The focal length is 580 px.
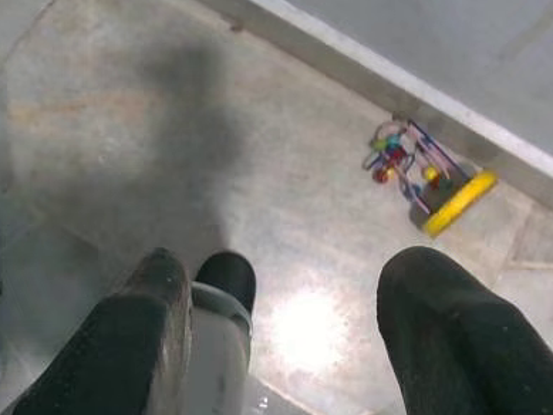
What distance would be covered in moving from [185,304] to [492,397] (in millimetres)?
45

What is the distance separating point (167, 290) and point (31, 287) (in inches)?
24.94

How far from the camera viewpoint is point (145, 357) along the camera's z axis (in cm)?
6.4

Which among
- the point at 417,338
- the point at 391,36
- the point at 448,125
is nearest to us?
the point at 417,338

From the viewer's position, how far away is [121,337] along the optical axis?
0.067 meters

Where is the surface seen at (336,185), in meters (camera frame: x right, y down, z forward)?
(0.066, -0.024, 0.662)

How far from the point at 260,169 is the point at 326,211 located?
87 mm

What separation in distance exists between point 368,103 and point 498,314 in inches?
24.05

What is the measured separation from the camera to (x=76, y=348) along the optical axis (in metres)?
0.066

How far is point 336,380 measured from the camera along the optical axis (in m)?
0.650

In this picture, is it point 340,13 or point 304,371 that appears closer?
point 340,13

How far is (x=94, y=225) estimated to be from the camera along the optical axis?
654mm

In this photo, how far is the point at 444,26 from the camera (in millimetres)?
464

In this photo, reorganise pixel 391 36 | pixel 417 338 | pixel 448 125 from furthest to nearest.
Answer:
pixel 448 125, pixel 391 36, pixel 417 338

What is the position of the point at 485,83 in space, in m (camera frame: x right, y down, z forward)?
(0.175, -0.104, 0.510)

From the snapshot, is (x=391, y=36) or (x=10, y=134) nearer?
(x=391, y=36)

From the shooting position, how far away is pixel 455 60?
505mm

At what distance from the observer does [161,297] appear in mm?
76

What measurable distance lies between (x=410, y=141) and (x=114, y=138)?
0.333 m

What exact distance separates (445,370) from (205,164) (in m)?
0.602

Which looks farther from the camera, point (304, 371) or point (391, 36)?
point (304, 371)

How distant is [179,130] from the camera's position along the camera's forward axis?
0.662 m

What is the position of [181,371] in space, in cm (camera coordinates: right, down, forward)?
(-1.4, 2.3, 8.0)
